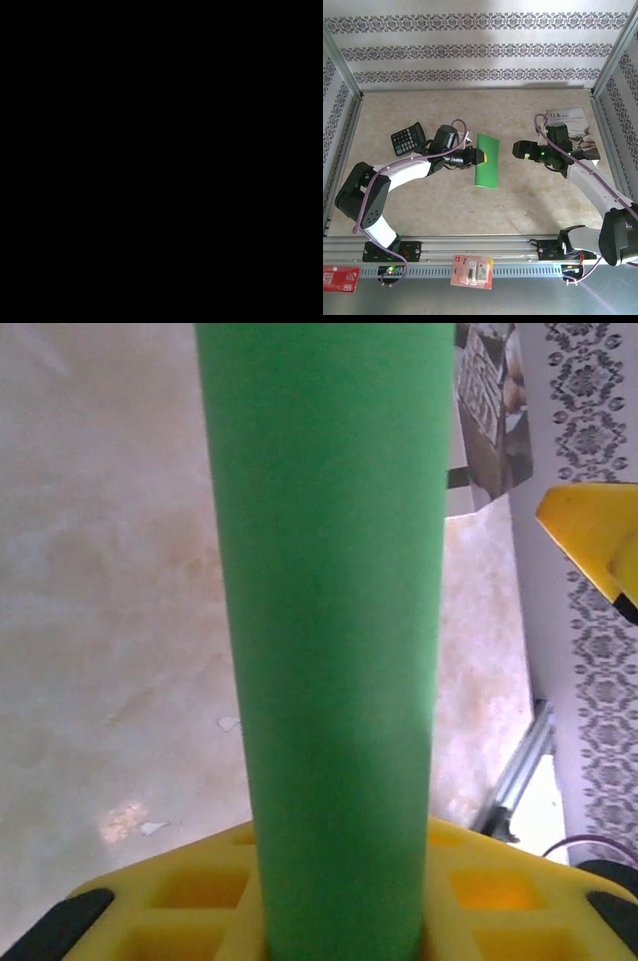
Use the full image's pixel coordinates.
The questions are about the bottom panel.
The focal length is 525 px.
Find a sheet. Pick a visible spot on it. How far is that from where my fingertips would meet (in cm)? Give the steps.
Where the fingertips would meet: at (349, 837), depth ~ 9.4 cm
Sheet: at (327, 589), depth ~ 4.3 cm
Ahead = object depth - fingertip depth = 4.3 - 9.4 = -5.1 cm
Right of the fingertips ~ -0.2 cm
Down from the fingertips ~ -3.9 cm
Distance = sqrt(ahead**2 + right**2 + down**2) = sqrt((-5.1)**2 + (-0.2)**2 + (-3.9)**2) = 6.4 cm
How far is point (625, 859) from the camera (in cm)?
69.8
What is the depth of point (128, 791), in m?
0.188
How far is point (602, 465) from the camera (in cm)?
55.7
